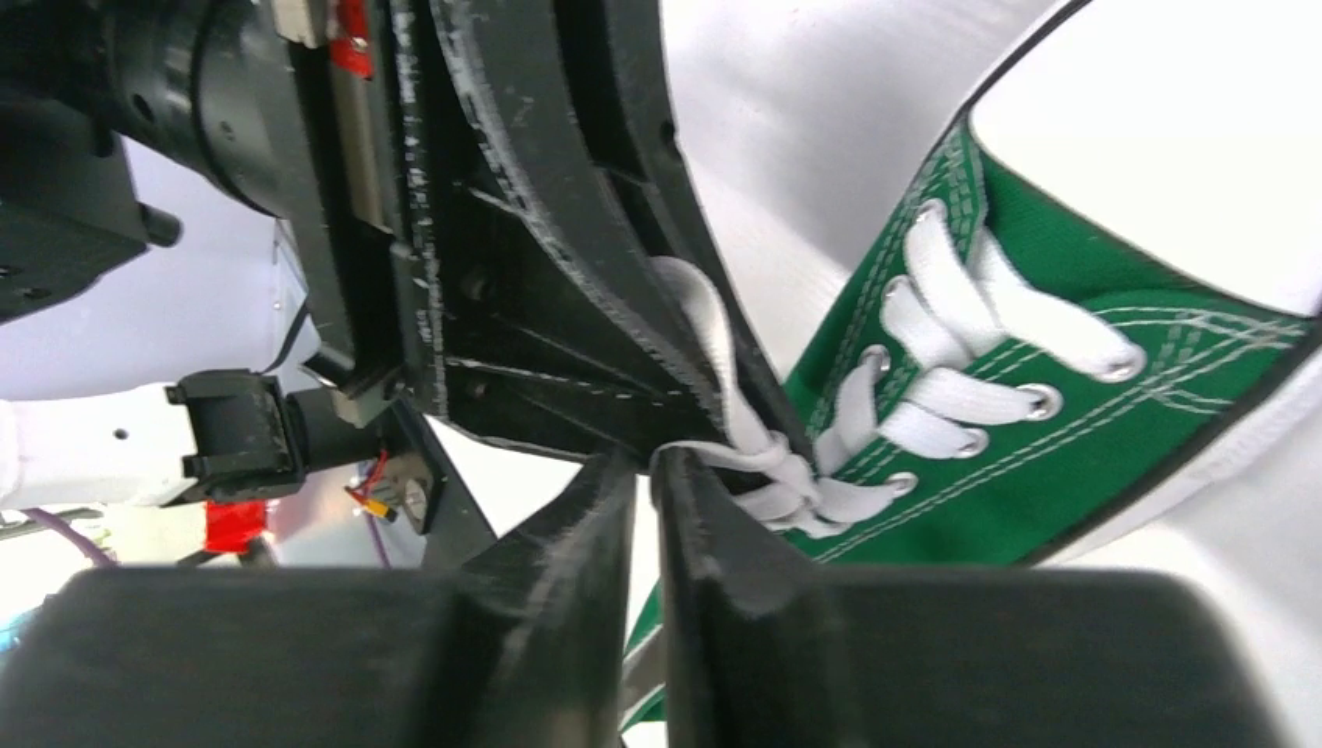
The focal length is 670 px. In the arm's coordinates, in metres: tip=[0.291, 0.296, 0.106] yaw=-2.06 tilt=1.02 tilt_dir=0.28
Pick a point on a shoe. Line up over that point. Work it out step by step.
Shoe: at (1057, 366)
Spot straight below the gripper: (646, 453)
Offset right in the picture ~ 0.063 m
Offset up in the picture ~ 0.024 m
Picture right, in the arm's axes = (cos(yaw), sin(yaw)) = (cos(-2.06), sin(-2.06)) = (-0.470, -0.883)
Picture up, in the arm's axes = (-sin(yaw), cos(yaw)) = (0.883, -0.470)
Move = offset right * picture right + offset up * picture up = 0.063 * (-0.470, -0.883) + 0.024 * (0.883, -0.470) = (-0.008, -0.067) m
Goal = tip + move = (0.291, 0.296) + (-0.008, -0.067) = (0.283, 0.229) m
Length of the move = sqrt((-0.008)**2 + (-0.067)**2) = 0.067 m
Lined up already (within 0.02 m)? 0.067 >= 0.02, so no
